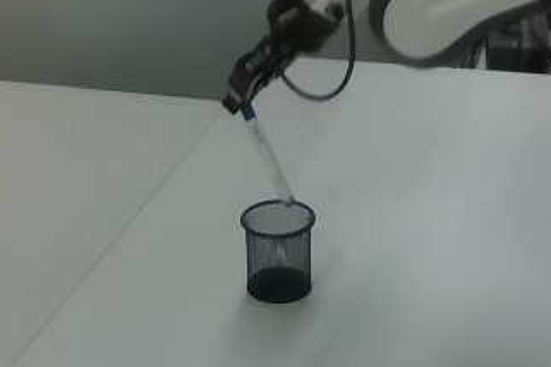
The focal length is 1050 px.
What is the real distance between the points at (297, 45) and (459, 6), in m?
0.22
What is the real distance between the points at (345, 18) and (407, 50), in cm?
13.9
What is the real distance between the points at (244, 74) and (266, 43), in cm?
4.0
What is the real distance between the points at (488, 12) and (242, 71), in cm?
29.0
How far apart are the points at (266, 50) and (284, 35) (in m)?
0.03
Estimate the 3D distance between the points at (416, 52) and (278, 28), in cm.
19.7
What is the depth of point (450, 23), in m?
0.93
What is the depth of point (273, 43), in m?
1.11
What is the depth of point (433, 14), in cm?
92.5
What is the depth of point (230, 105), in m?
1.20
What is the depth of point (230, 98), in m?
1.19
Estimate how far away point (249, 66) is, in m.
1.11
